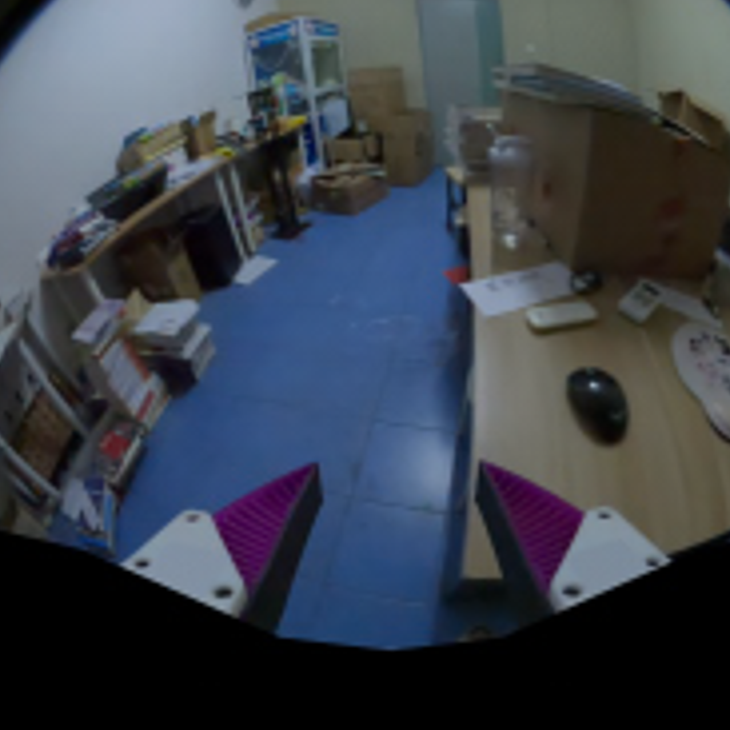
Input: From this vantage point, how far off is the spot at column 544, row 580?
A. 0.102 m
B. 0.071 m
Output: B
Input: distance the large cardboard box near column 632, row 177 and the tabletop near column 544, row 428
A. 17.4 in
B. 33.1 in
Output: A
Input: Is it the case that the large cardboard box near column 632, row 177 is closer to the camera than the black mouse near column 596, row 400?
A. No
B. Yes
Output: A
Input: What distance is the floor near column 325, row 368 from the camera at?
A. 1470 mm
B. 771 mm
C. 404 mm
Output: A
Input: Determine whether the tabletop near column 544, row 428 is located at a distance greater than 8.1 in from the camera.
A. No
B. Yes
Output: B
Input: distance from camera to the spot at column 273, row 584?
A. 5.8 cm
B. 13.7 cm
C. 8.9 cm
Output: C
